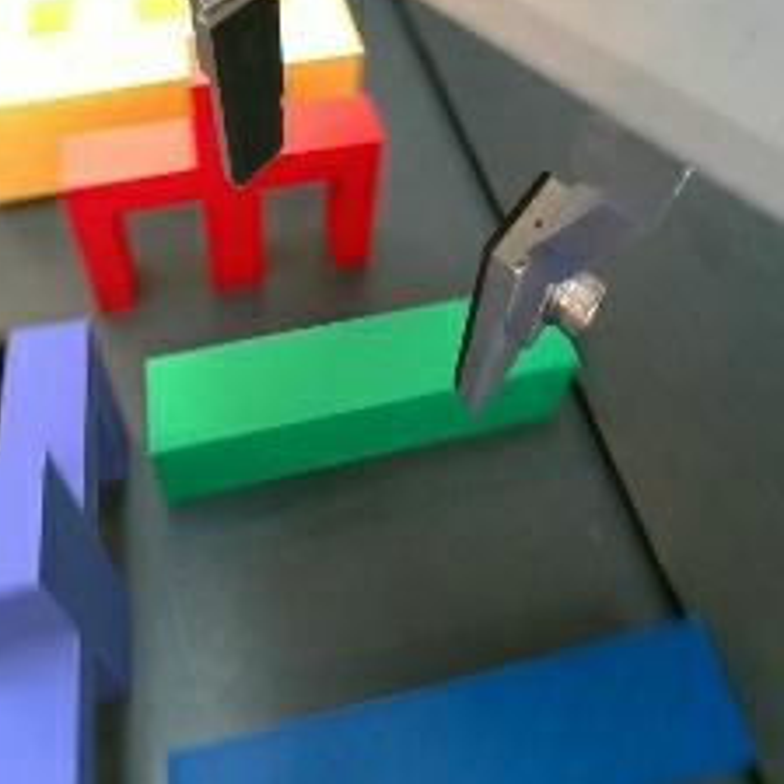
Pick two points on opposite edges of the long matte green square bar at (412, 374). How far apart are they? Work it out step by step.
True size ≈ 19.6 cm
Edges: (149, 433), (566, 340)
Size in pixels = √((566 − 149)² + (433 − 340)²) = 427 px
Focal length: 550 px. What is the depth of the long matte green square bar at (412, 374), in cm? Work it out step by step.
Depth = focal length × true size / size in pixels = 550 × 19.6 / 427 = 25.2 cm
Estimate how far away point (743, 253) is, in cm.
24.6
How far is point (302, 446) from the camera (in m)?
0.249
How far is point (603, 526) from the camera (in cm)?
26.3
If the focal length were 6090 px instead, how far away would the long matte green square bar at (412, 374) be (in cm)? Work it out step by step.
Depth = focal length × true size / size in pixels = 6090 × 19.6 / 427 = 279.5 cm
